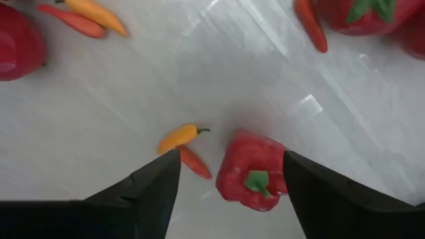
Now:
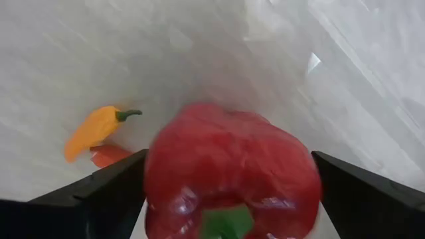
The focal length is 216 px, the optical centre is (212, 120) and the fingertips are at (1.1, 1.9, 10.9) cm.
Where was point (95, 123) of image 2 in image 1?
[183, 133]
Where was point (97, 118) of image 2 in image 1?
[185, 130]
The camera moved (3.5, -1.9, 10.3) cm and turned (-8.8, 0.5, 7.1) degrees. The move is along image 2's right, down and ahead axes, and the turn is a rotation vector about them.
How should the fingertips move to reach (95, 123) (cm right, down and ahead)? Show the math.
Match in image 1: (183, 133)
Lens distortion: small
Without the rotation = (183, 133) rotated by (8.8, -0.5, -7.1) degrees = (181, 103)
Parallax in x = 181 - 95 = 86 px
Pixels from centre = 181 - 212 = -31 px
Depth = (focal length × move right - pixels from centre × move ahead) / parallax = (216 × 3.5 - (-31) × 10.3) / 86 = (756 - (-319.3)) / 86 = 1075.3 / 86 = 12.5 cm
Right of the camera = (x - centre x) × depth / focal length = (95 - 212) × 12.5 / 216 = -6.8 cm
Down from the camera = (y - centre y) × depth / focal length = (123 - 120) × 12.5 / 216 = 0.2 cm
From the fingertips = (right, down, depth) - fingertips = (-6.8, 0.2, 12.5) - (1.1, 1.9, 10.9) = (-7.9, -1.7, 1.6) cm
Between the fingers? no
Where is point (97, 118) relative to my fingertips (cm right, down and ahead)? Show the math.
Match in image 1: (185, 130)
Lens distortion: small
Without the rotation = (185, 130) rotated by (8.8, -0.5, -7.1) degrees = (182, 100)
Parallax in x = 182 - 97 = 85 px
Pixels from centre = 182 - 212 = -30 px
Depth = (focal length × move right - pixels from centre × move ahead) / parallax = (216 × 3.5 - (-30) × 10.3) / 85 = (756 - (-309)) / 85 = 1065 / 85 = 12.5 cm
Right of the camera = (x - centre x) × depth / focal length = (97 - 212) × 12.5 / 216 = -6.7 cm
Down from the camera = (y - centre y) × depth / focal length = (118 - 120) × 12.5 / 216 = -0.1 cm
From the fingertips = (right, down, depth) - fingertips = (-6.7, -0.1, 12.5) - (1.1, 1.9, 10.9) = (-7.8, -2.0, 1.6) cm
Between the fingers? no
